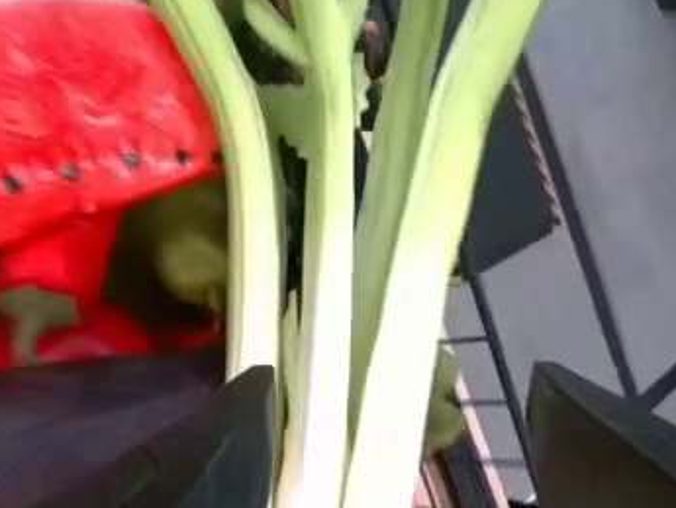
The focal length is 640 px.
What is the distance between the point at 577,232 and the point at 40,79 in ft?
5.820

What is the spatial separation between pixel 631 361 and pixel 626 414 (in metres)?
1.946

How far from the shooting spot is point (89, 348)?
198mm

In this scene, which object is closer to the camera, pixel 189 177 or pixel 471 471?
pixel 189 177

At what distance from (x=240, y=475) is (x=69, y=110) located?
0.450ft

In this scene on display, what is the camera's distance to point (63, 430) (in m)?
0.167

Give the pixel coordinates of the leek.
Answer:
(336, 322)

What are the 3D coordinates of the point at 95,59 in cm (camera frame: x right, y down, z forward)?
(-7.0, -5.6, 18.5)

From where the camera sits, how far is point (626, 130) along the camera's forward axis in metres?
2.005

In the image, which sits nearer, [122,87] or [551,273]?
[122,87]

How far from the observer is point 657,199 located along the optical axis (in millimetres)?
2045

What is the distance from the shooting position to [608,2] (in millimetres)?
2062

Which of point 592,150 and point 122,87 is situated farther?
point 592,150

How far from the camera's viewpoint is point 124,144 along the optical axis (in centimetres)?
18.6

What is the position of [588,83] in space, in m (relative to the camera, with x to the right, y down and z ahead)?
(0.755, -0.511, 1.933)

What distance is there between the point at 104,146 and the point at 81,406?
74 mm

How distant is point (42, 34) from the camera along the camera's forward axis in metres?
0.180

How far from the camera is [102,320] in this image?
20.4 cm
